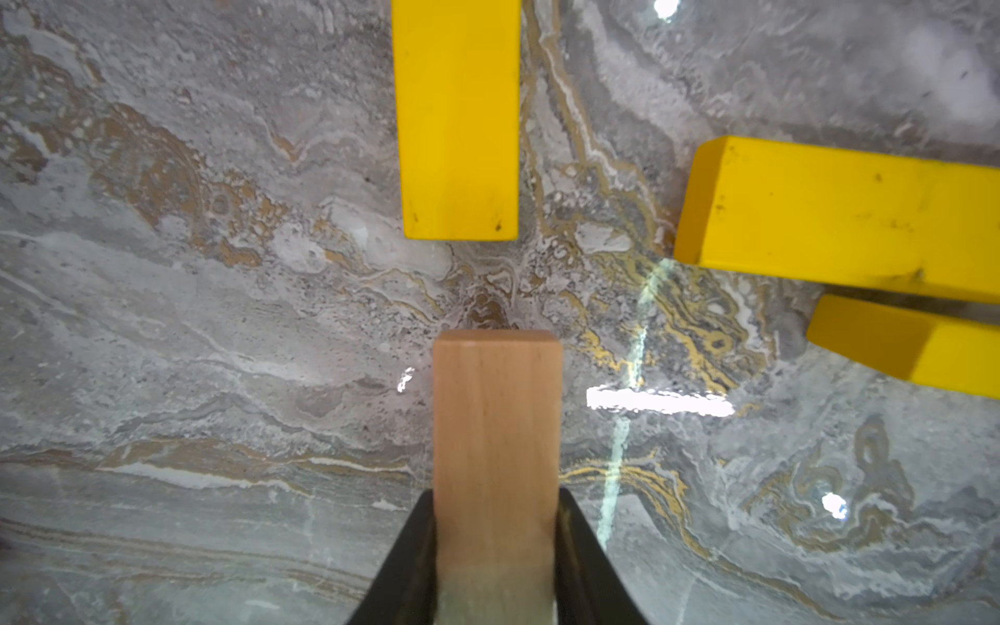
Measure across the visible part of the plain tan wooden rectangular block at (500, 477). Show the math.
Physical span ~ 2.8 cm
Endpoints: (434, 477), (558, 477)
Apparent span = 558 - 434 = 124 px
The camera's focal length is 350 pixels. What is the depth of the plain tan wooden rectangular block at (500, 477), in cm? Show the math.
Distance = focal length * physical span / apparent span = 350 * 2.8 / 124 = 7.9 cm
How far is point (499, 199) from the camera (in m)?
0.088
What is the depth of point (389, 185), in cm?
10.2
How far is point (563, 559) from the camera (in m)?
0.075
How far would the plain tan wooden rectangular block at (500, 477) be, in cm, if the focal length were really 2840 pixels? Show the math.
Distance = focal length * physical span / apparent span = 2840 * 2.8 / 124 = 64.1 cm
